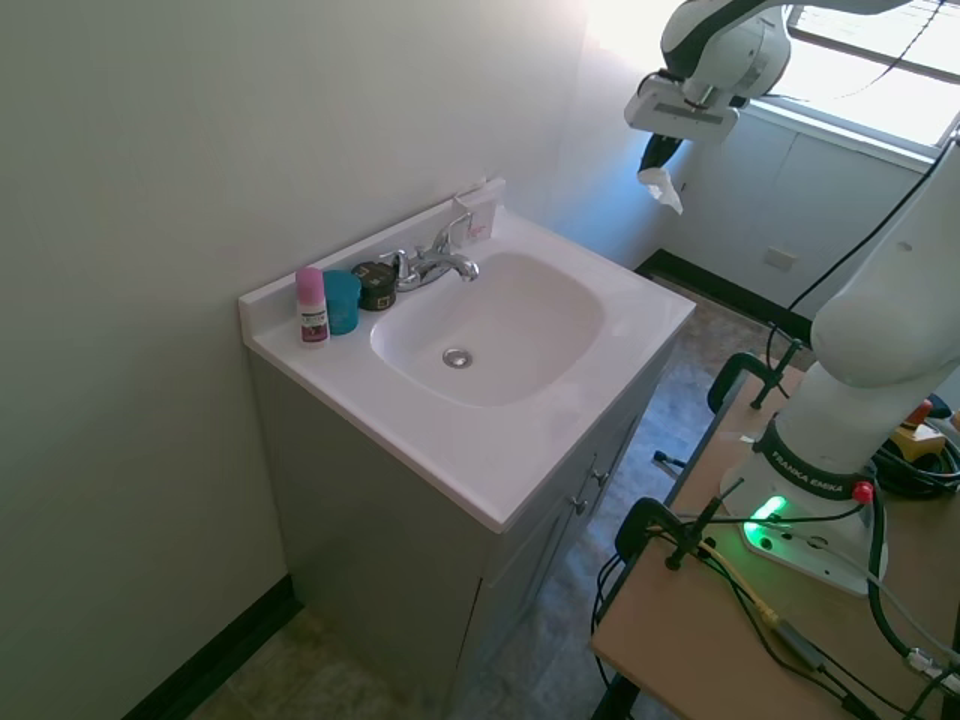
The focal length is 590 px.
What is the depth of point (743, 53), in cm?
79.6
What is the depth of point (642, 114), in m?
0.968
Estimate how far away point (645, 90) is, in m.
0.946
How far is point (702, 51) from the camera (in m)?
0.789
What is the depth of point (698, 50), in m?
0.787
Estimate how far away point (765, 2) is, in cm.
68.6
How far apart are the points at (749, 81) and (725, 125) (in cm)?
19.8
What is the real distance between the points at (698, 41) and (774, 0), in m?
0.110
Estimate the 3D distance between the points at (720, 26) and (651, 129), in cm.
25.5
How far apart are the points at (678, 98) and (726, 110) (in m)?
0.092
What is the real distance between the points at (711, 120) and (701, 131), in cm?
2.2
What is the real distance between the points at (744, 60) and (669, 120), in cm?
19.1
